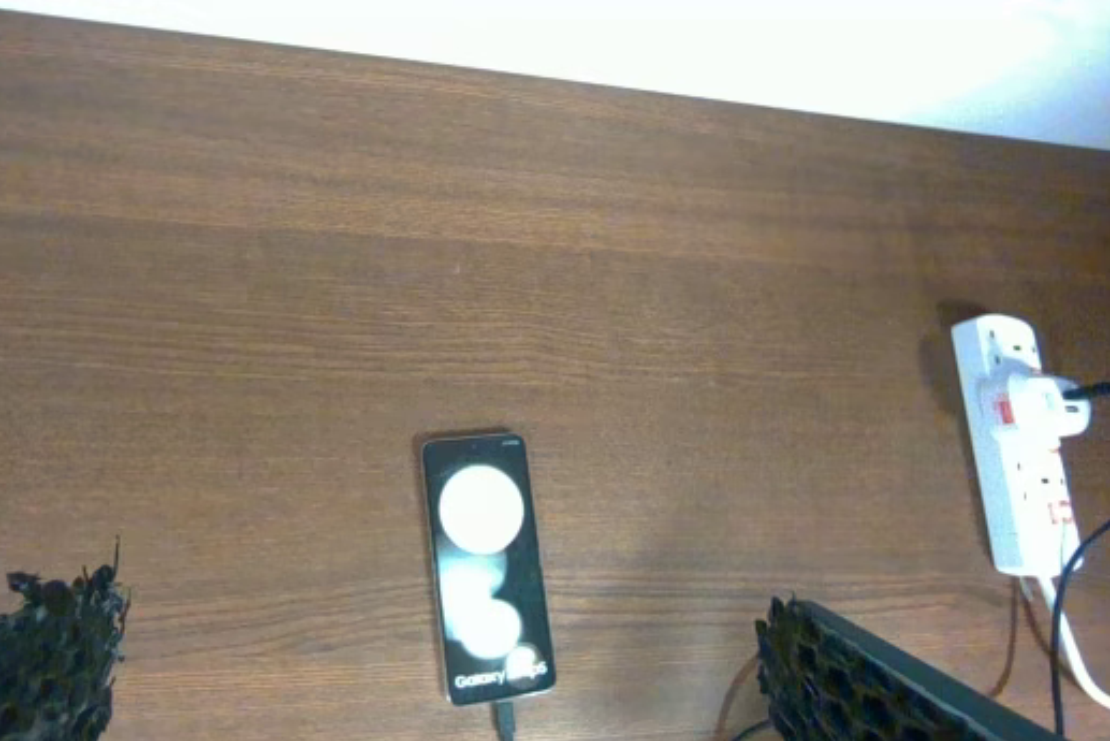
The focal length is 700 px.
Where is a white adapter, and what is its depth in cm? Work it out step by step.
Pixel: (1018, 413)
Opposite edges: (1010, 319), (1058, 572)
Apparent span = sqrt((1058 - 1010)**2 + (572 - 319)**2) = 258 px
True span ~ 20.3 cm
Distance = focal length * true span / apparent span = 700 * 20.3 / 258 = 55.1 cm
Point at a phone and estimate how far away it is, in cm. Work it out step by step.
Pixel: (479, 501)
Opposite edges: (470, 436), (503, 699)
Apparent span = sqrt((503 - 470)**2 + (699 - 436)**2) = 265 px
True span ~ 16.6 cm
Distance = focal length * true span / apparent span = 700 * 16.6 / 265 = 43.8 cm
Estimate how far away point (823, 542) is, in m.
0.515
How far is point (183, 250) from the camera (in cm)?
46.0
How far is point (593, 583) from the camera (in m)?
0.469
